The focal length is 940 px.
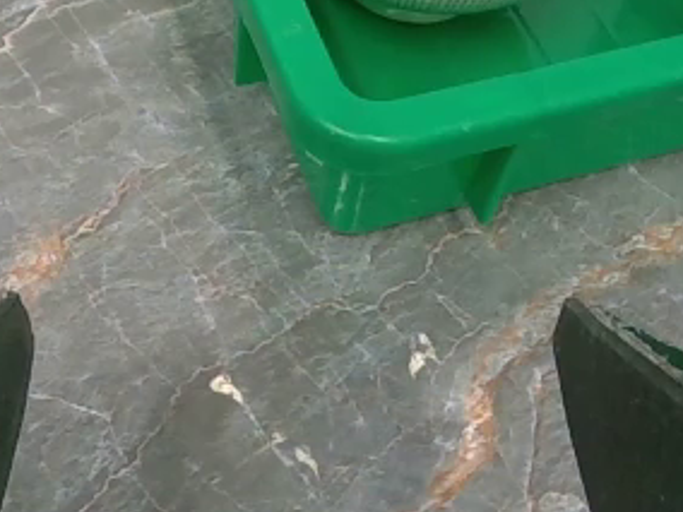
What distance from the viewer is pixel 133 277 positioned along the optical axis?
23.2 centimetres

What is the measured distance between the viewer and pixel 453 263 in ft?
0.803

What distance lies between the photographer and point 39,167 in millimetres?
244

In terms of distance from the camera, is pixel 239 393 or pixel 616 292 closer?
pixel 239 393

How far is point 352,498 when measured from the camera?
0.692ft

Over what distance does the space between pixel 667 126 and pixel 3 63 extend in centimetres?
18.3

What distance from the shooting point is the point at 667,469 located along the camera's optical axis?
11.1cm

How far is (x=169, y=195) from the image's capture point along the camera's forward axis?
245 millimetres

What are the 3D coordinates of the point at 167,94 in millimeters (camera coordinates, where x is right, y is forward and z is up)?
(-49, 261, 46)

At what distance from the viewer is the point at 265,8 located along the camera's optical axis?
0.199 m

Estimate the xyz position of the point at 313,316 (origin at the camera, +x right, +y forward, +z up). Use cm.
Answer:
(-0.7, 23.2, -1.4)

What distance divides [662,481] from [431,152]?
94mm

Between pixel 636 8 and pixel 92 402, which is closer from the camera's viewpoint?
pixel 92 402

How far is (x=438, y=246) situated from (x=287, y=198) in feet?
0.137

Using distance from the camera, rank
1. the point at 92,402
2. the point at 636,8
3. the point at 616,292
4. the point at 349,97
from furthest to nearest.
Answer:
the point at 636,8 > the point at 616,292 > the point at 92,402 > the point at 349,97

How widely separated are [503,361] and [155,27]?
0.456 feet

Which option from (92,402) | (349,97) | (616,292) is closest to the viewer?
(349,97)

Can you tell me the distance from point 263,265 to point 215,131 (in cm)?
4.4

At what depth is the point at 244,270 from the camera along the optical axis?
0.236m

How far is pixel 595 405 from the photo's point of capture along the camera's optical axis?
0.138m

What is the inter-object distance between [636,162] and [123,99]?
0.146 m

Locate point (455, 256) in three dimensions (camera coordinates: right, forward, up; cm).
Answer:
(2.9, 24.6, 0.0)
